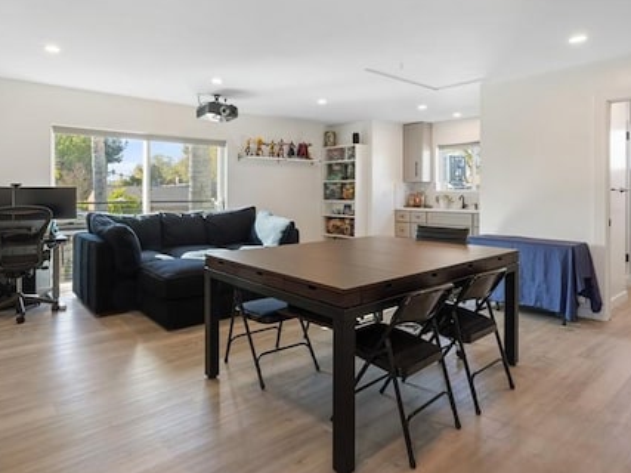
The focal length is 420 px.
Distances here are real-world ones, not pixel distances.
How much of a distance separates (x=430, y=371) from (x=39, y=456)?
7.47ft

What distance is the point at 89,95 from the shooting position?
467 centimetres

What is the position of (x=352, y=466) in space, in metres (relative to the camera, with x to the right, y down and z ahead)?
(0.14, 0.97, 1.87)

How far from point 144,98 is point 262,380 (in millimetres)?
4047

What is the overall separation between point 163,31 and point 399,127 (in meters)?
5.18

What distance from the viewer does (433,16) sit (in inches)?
114

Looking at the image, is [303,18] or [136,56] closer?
[303,18]

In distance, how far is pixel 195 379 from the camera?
2662mm

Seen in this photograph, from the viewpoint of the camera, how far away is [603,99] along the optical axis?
13.4 feet

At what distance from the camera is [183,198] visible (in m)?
5.74

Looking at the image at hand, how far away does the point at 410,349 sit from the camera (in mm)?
2145

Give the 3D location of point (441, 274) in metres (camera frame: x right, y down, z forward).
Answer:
(0.68, 0.20, 2.42)

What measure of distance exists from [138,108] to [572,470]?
526cm

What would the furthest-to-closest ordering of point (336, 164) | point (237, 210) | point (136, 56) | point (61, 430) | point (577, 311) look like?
point (336, 164) > point (237, 210) > point (577, 311) > point (136, 56) > point (61, 430)

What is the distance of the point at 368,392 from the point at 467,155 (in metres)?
5.66

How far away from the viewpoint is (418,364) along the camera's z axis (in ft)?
6.75

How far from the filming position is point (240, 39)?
10.4 feet

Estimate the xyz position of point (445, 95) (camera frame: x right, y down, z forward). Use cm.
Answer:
(158, -176, 529)

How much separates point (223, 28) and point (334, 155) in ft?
14.9

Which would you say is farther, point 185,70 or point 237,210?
point 237,210

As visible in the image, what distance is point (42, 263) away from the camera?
3.82 metres

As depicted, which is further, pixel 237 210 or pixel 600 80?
pixel 237 210

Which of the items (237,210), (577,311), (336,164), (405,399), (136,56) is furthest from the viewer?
(336,164)
